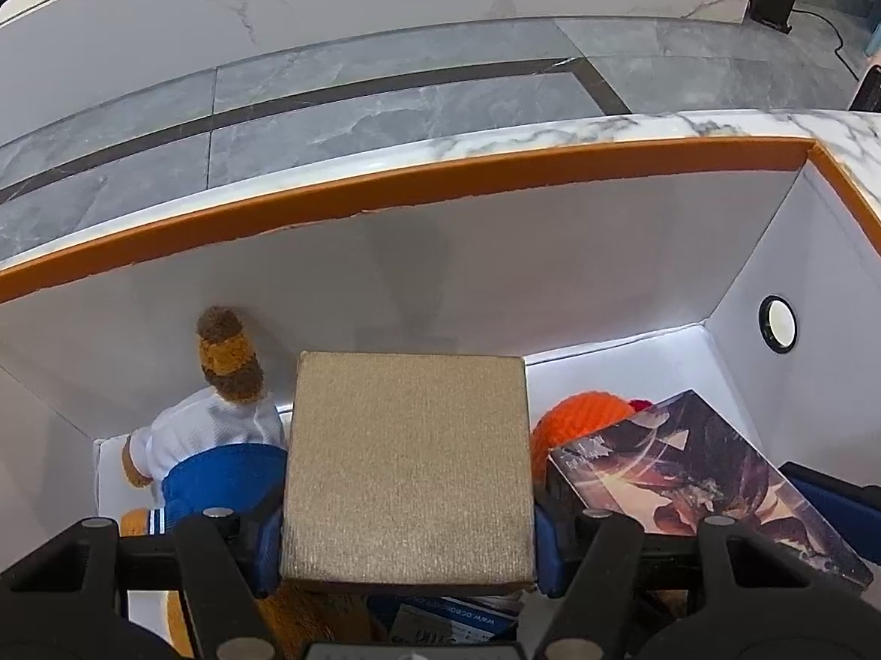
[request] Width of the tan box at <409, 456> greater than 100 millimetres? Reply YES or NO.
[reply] NO.
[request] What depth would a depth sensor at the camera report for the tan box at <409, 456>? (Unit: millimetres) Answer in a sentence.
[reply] Relative to the camera, the tan box at <409, 456> sits at a depth of 123 millimetres.
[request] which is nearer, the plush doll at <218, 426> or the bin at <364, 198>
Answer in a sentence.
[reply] Between the plush doll at <218, 426> and the bin at <364, 198>, the one more in the foreground is the bin.
